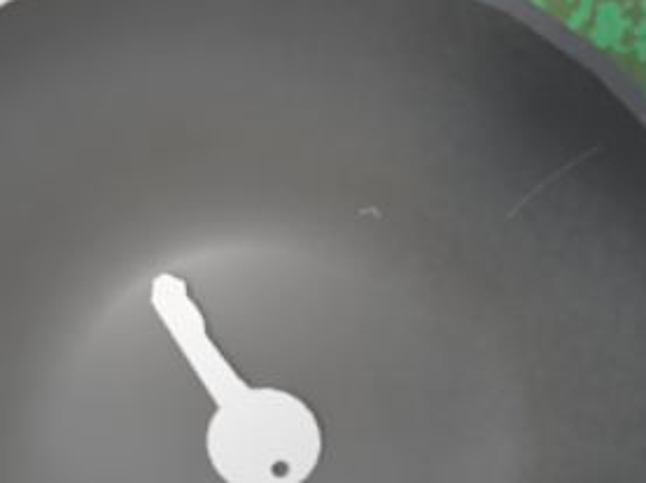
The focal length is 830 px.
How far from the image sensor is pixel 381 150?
0.15 m

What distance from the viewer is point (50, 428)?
0.16 metres

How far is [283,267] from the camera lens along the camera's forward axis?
0.518 ft

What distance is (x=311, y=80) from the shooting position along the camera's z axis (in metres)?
0.14

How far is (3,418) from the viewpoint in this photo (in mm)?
158
